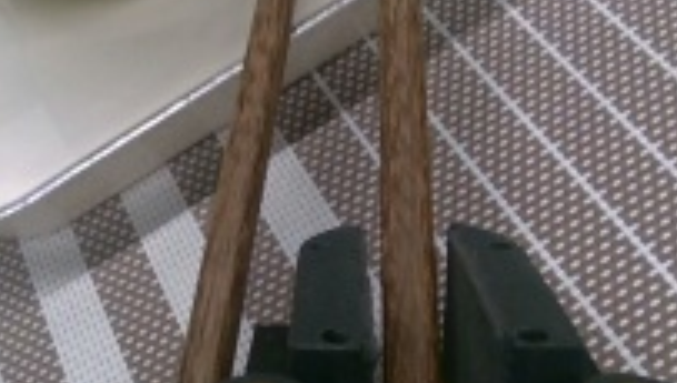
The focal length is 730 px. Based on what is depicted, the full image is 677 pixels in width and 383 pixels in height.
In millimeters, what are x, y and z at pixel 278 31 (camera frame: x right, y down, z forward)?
(-10, -26, 120)

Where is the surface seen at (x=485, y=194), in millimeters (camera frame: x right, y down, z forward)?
(25, 1, 126)

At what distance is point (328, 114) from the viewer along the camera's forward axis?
0.143 meters

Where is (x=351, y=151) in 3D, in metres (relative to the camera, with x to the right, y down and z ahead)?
(0.002, -0.007, 0.137)

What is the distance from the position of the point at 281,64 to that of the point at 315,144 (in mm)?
26

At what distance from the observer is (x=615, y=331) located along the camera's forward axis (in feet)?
0.359

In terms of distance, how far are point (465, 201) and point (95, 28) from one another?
0.311ft

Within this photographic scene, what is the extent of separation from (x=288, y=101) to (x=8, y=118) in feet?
0.209

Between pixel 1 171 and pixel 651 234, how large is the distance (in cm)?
12.6

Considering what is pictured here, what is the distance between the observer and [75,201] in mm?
135

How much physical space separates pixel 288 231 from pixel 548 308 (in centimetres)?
6.3

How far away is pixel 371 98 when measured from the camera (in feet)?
0.465

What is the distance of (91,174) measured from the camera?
129 millimetres

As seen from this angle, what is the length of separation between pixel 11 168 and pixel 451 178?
0.091 m

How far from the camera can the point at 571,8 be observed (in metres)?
0.141

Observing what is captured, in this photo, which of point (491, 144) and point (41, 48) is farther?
point (41, 48)

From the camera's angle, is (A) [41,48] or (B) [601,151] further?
(A) [41,48]

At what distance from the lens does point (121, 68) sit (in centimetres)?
15.8

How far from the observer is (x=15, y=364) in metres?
0.131

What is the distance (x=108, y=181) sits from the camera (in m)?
0.136
